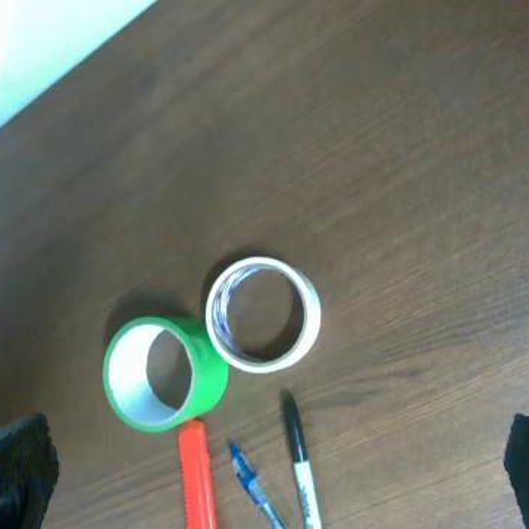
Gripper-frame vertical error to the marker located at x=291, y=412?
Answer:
down 19.2 centimeters
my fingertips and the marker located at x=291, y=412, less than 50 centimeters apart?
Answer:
yes
